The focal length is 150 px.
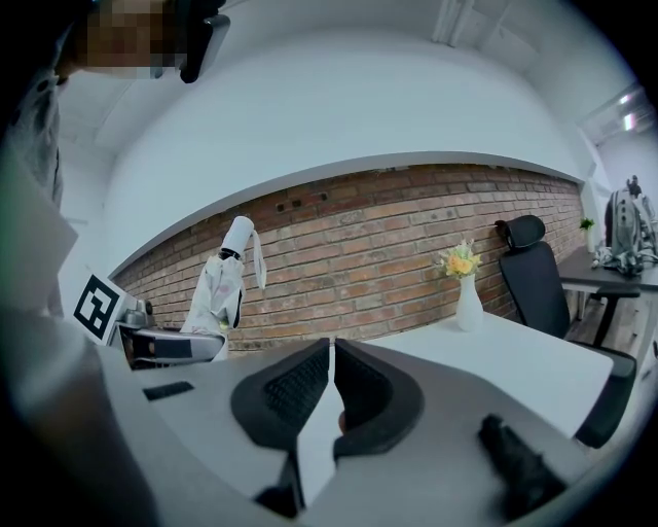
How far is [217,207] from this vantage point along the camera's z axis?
567 millimetres

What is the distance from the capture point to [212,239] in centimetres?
67.8

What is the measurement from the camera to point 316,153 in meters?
0.485

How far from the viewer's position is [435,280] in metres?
0.582

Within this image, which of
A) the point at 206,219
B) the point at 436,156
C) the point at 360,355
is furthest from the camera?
the point at 206,219

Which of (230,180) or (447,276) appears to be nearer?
(230,180)

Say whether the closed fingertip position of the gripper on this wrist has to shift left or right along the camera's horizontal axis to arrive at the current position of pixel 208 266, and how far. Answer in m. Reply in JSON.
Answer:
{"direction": "left", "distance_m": 0.148}

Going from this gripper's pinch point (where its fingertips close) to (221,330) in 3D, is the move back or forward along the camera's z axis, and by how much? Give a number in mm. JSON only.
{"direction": "forward", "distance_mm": 47}

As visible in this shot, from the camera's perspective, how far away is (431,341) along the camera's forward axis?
18.25 inches

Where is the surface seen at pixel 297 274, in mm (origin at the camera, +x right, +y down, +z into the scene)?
(-138, 45, 634)

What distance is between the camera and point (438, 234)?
0.582 m

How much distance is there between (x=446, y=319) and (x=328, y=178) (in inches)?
31.64

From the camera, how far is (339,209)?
62.1cm

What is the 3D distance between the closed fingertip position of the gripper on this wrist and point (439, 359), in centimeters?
47.3

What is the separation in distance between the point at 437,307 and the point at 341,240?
502 mm

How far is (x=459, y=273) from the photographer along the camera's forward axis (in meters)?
0.421

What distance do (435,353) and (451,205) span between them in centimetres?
61.7

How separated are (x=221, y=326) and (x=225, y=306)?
1.21 inches

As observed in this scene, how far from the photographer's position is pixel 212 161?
516 millimetres

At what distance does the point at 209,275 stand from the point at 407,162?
719mm

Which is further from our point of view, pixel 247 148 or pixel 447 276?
pixel 447 276

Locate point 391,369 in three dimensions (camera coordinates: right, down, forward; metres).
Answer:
(0.030, 0.052, 0.065)

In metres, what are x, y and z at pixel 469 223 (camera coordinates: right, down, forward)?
(0.641, -0.183, 0.566)

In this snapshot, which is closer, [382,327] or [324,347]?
[324,347]

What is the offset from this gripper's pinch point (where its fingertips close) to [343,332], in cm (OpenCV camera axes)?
(6.2, 23.7, 50.8)

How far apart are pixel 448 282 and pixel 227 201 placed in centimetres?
99.7

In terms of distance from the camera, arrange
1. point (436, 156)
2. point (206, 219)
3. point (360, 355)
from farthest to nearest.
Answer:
point (206, 219)
point (436, 156)
point (360, 355)
